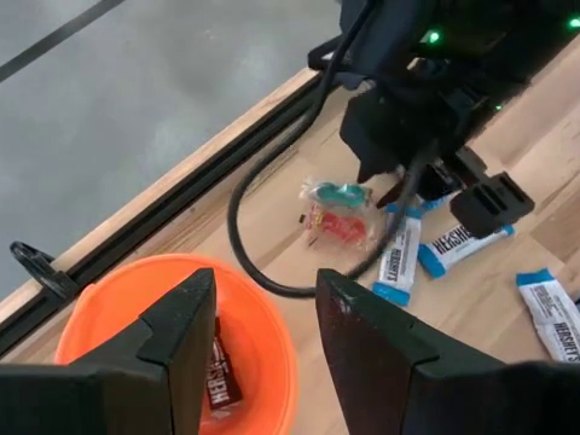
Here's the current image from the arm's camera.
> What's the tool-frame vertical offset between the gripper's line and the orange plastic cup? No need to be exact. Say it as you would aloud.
down: eighty-five millimetres
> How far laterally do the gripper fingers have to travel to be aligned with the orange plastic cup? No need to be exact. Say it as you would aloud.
left: ninety-one millimetres
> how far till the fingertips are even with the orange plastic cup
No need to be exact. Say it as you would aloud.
one hundred thirty-three millimetres
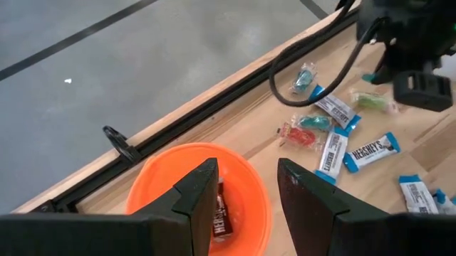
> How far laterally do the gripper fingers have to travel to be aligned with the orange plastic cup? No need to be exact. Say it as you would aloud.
left: eighty-two millimetres
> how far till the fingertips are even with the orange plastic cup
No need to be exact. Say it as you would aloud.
one hundred thirty-six millimetres
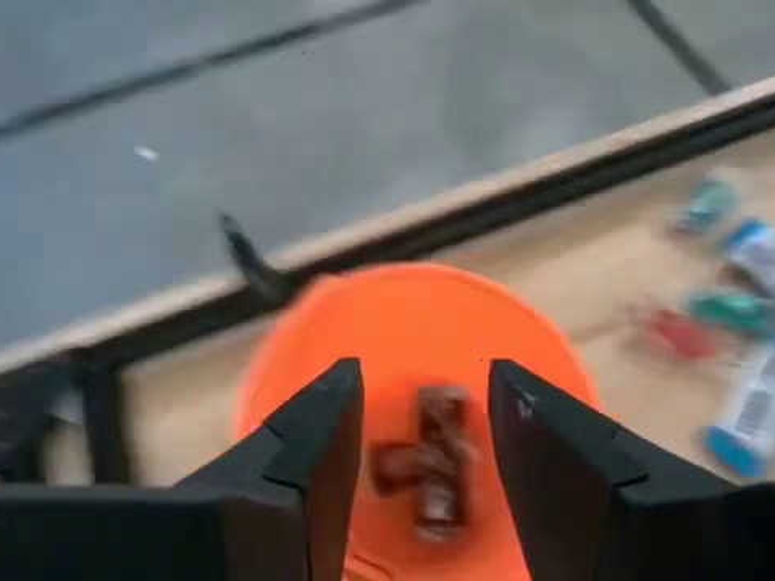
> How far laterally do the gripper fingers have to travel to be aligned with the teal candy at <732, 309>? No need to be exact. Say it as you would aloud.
right: two hundred ten millimetres
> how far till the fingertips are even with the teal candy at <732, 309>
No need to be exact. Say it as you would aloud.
two hundred nine millimetres
